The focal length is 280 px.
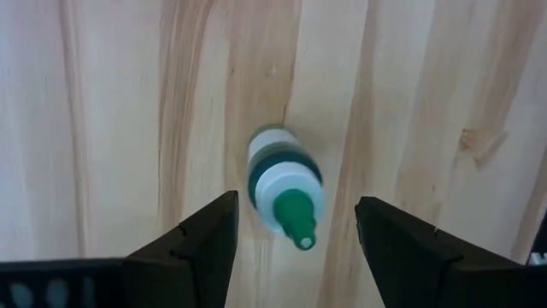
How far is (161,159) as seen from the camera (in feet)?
0.630

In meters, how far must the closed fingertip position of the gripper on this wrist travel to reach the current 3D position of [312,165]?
0.021

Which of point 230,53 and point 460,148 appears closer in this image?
point 230,53

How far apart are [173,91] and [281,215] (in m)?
0.124

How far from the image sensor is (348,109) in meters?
0.196

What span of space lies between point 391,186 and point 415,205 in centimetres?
2.9

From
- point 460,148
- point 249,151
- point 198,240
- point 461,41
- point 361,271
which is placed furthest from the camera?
point 361,271

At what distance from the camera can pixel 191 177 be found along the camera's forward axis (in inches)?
7.78

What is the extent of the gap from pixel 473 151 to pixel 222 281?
0.220 m

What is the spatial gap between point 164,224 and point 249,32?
14.9 centimetres

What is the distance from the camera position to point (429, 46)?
190 millimetres

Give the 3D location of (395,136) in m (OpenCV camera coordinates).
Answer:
(0.089, -0.015, 0.205)

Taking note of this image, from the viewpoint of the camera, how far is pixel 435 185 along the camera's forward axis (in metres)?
0.219

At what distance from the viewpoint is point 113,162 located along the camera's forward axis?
0.189 meters

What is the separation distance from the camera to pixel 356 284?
0.779 feet

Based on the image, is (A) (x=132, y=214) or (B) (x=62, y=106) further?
(A) (x=132, y=214)

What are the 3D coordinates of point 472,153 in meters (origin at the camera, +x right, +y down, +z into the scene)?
(0.154, -0.002, 0.215)

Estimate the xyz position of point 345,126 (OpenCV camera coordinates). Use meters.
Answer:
(0.050, -0.022, 0.199)

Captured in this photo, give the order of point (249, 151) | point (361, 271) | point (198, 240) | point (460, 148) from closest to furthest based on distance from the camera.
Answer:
point (198, 240)
point (249, 151)
point (460, 148)
point (361, 271)

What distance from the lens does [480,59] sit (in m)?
0.196

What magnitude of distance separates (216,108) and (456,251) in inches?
6.22

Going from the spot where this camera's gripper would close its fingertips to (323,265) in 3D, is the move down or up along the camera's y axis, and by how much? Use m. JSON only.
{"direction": "down", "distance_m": 0.071}

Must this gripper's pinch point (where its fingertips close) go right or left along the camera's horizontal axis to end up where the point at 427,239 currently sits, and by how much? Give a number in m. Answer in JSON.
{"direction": "right", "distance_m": 0.028}

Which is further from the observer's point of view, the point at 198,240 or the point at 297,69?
the point at 297,69

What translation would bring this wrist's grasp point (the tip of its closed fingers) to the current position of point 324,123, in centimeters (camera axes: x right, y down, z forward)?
(2.4, -4.2, 8.7)

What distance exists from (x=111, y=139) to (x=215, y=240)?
0.494 ft

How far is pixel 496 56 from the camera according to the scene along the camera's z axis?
0.645 ft
